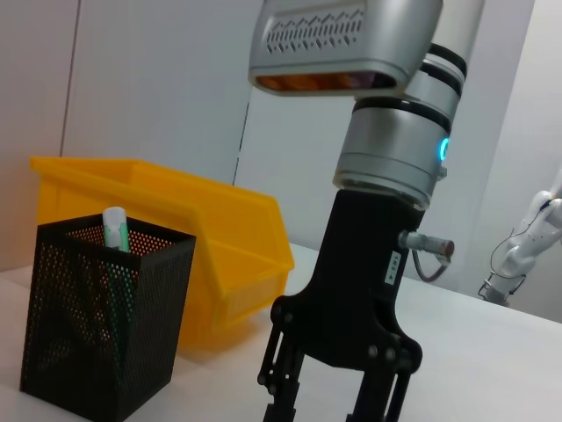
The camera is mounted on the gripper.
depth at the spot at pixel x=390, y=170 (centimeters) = 25
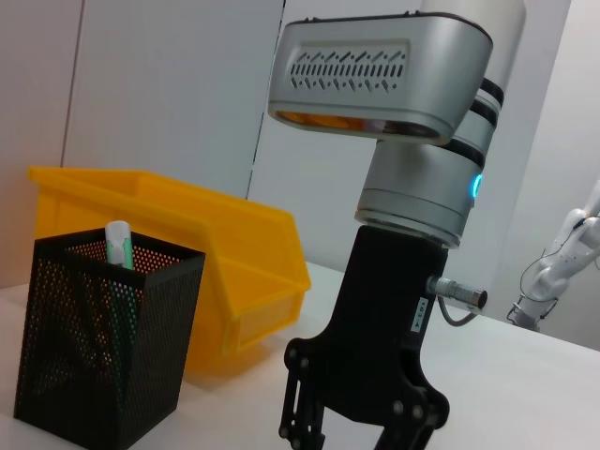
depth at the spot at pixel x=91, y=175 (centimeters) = 53
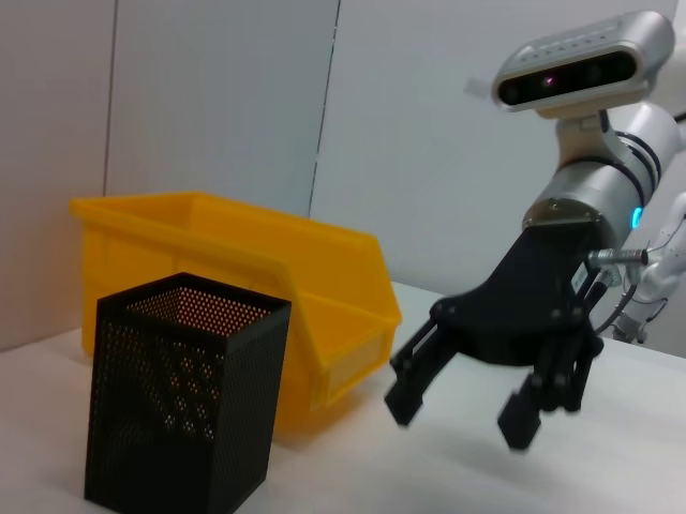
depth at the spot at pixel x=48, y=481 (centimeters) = 35
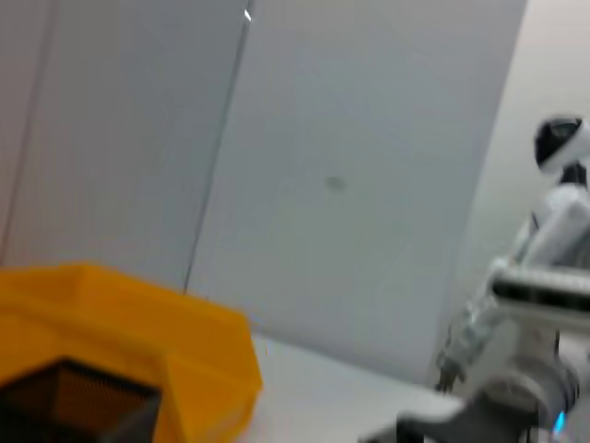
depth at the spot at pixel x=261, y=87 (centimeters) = 87
